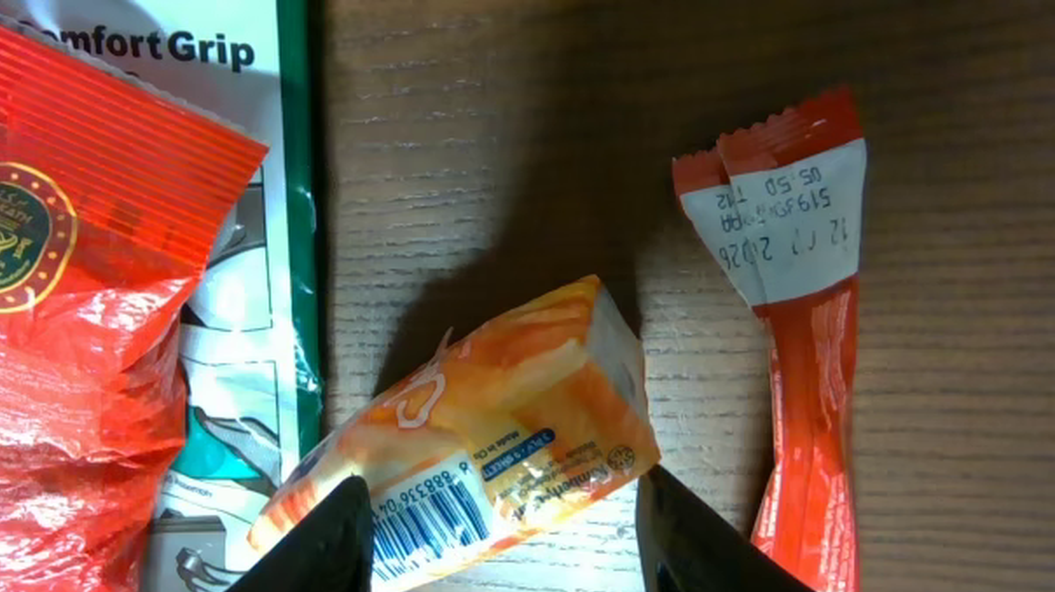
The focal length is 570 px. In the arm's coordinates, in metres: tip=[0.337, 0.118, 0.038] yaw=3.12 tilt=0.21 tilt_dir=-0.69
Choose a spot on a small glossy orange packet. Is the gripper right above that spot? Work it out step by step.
Small glossy orange packet: pixel (505, 437)
Spot straight below the gripper: (489, 520)
Offset right in the picture ≈ 0.003 m
Offset up in the picture ≈ 0.016 m
Picture right, in the arm's axes = (cos(yaw), sin(yaw)) = (cos(3.12), sin(3.12)) = (-1.000, 0.022)
Picture up, in the arm's axes = (-sin(yaw), cos(yaw)) = (-0.022, -1.000)
Move = offset right × picture right + offset up × picture up = 0.003 × (-1.000, 0.022) + 0.016 × (-0.022, -1.000) = (-0.003, -0.016) m
Target = tip + move = (0.337, 0.118) + (-0.003, -0.016) = (0.334, 0.102) m
Length of the move = √((-0.003)² + (-0.016)²) = 0.016 m
Lined up (within 0.02 m)? 0.016 < 0.02, so yes
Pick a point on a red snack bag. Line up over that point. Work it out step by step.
Red snack bag: pixel (95, 177)
Spot straight below the gripper: (489, 520)
Offset right in the picture ≈ -0.071 m
Offset up in the picture ≈ 0.054 m
Picture right, in the arm's axes = (cos(yaw), sin(yaw)) = (cos(3.12), sin(3.12)) = (-1.000, 0.022)
Picture up, in the arm's axes = (-sin(yaw), cos(yaw)) = (-0.022, -1.000)
Move = offset right × picture right + offset up × picture up = -0.071 × (-1.000, 0.022) + 0.054 × (-0.022, -1.000) = (0.070, -0.056) m
Target = tip + move = (0.337, 0.118) + (0.070, -0.056) = (0.407, 0.062) m
Length of the move = √(0.070² + (-0.056)²) = 0.090 m
Lined up before the move (within 0.02 m)? 0.090 ≥ 0.02, so no
